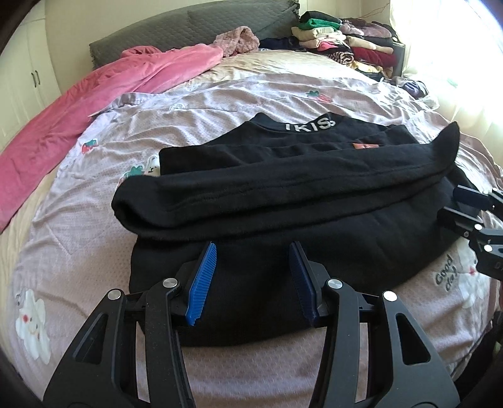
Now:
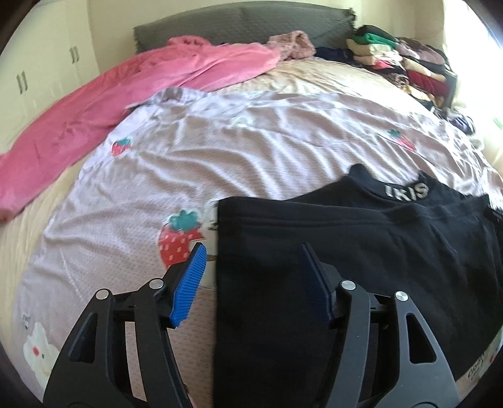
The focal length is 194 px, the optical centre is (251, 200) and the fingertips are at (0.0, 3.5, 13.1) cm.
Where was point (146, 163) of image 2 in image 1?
[109, 149]
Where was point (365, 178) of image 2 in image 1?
[264, 120]
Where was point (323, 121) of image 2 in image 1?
[241, 94]
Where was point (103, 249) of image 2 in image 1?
[79, 207]
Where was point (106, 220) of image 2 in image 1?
[81, 190]
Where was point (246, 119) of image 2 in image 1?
[181, 104]
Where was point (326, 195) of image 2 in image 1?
[230, 136]
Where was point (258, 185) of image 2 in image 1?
[183, 142]
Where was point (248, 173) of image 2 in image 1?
[177, 136]
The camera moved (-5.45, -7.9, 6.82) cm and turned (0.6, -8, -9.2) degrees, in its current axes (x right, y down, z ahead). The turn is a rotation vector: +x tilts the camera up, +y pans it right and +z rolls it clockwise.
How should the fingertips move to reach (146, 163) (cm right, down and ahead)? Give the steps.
Same point in image 1: (109, 149)
Lens distortion: too large to triangulate
Depth: about 26.4 cm
Right of the camera: about -16.1 cm
Down from the camera: about -5.7 cm
Offset = (right, down, depth) - fingertips = (-16.1, -5.7, 26.4) - (0.0, 3.5, 13.1) = (-16.1, -9.2, 13.3) cm
Between the fingers? no
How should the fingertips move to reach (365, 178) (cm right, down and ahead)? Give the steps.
Same point in image 1: (264, 120)
Lens distortion: too large to triangulate
Depth: about 18.9 cm
Right of the camera: about 12.8 cm
Down from the camera: about -2.5 cm
Offset = (right, down, depth) - fingertips = (12.8, -2.5, 18.9) - (0.0, 3.5, 13.1) = (12.8, -6.0, 5.8) cm
Between the fingers? no
